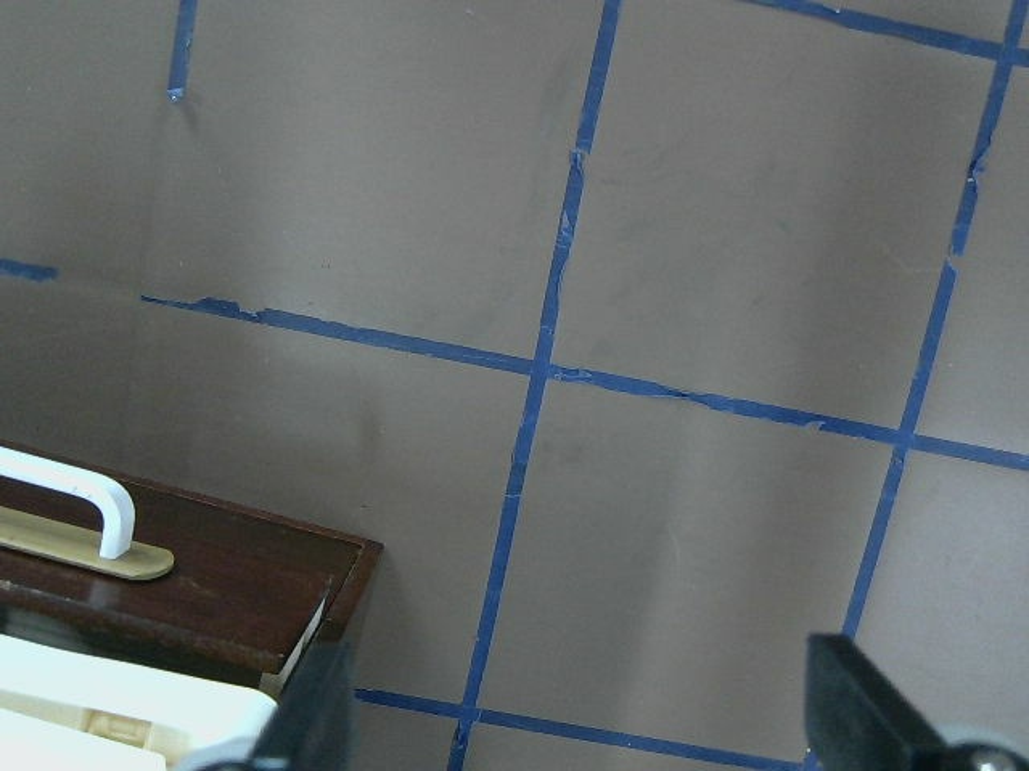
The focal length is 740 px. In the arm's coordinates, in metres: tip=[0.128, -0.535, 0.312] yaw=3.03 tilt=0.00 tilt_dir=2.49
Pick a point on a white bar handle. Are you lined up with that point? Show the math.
White bar handle: pixel (34, 469)
Spot straight below the gripper: (537, 430)
Gap right in the picture ≈ -0.213 m
Gap up in the picture ≈ 0.012 m, ignoring height (the point only appears below the landing spot because of the viewpoint)
Picture right, in the arm's axes = (cos(yaw), sin(yaw)) = (cos(3.03), sin(3.03)) = (-0.994, 0.111)
Picture up, in the arm's axes = (-sin(yaw), cos(yaw)) = (-0.111, -0.994)
Move = gap right × picture right + gap up × picture up = -0.213 × (-0.994, 0.111) + 0.012 × (-0.111, -0.994) = (0.210, -0.036) m
New position = tip + move = (0.128, -0.535) + (0.210, -0.036) = (0.338, -0.571) m
Distance to move = √(0.210² + (-0.036)²) = 0.213 m
Lined up (within 0.02 m)? 0.213 ≥ 0.02, so no
